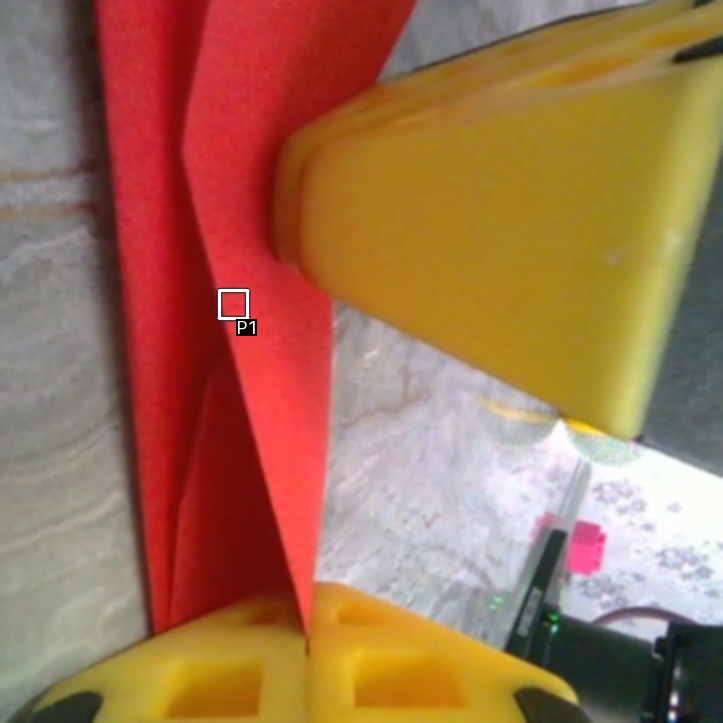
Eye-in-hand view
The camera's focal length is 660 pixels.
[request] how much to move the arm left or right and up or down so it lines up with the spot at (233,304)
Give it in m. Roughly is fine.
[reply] 0.01 meters to the left, 0.05 meters up.
